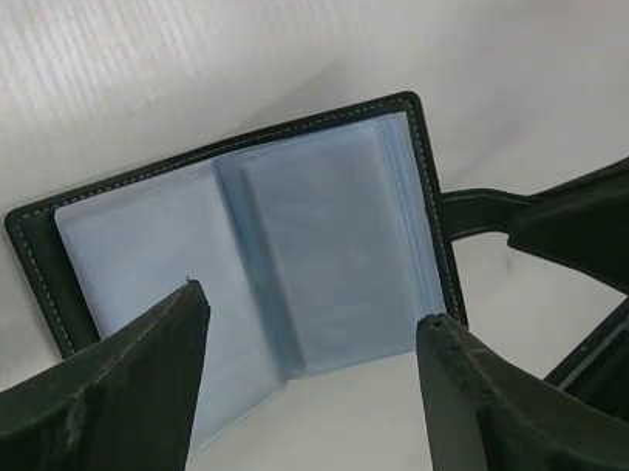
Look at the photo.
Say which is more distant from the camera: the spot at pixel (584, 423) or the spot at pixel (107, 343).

The spot at pixel (107, 343), I'd say.

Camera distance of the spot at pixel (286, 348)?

Estimated at 9.6 inches.

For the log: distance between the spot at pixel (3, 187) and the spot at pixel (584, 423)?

That's roughly 7.0 inches.

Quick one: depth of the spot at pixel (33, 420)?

The spot at pixel (33, 420) sits about 3.1 inches away.

